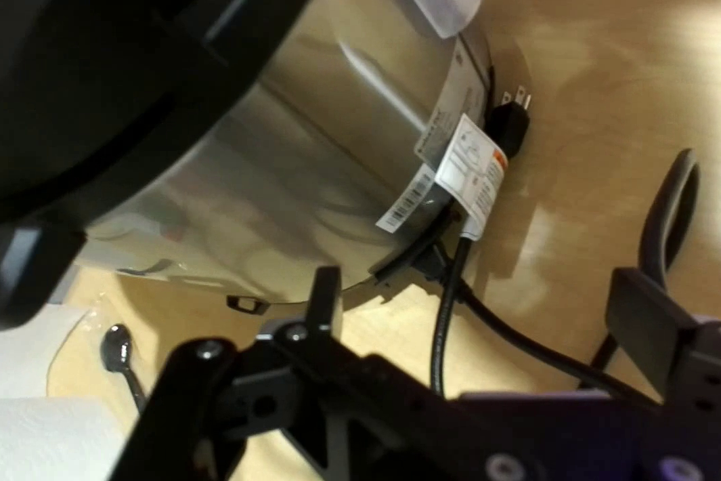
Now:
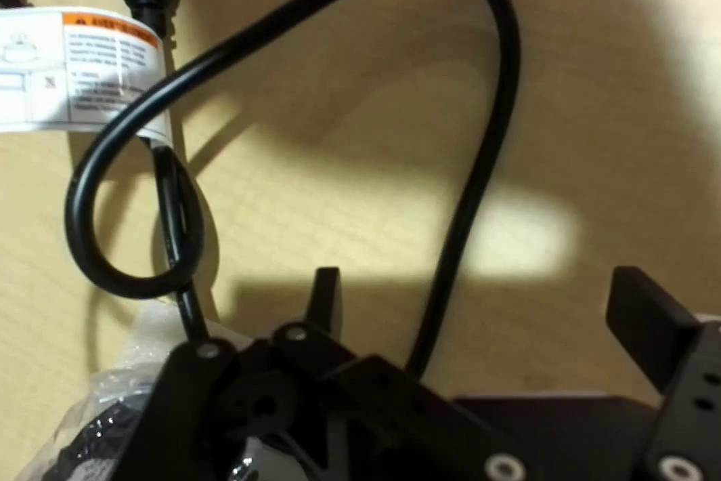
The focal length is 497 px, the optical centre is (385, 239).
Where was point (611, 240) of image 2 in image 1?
out of view
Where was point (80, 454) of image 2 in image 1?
out of view
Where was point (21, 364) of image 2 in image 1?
out of view
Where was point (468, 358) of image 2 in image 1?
out of view
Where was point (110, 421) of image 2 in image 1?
out of view
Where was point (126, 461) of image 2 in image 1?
on the gripper
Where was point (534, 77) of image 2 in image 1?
out of view
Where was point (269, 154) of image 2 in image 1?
hidden
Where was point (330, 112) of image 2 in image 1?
out of view
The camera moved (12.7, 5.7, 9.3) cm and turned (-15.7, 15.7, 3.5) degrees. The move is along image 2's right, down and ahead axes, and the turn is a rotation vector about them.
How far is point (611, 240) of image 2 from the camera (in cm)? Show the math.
In image 1: out of view, so can't triangulate
Depth by eye ≈ 18.8 cm
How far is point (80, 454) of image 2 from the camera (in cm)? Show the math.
In image 1: out of view, so can't triangulate
Depth by eye ≈ 20.0 cm
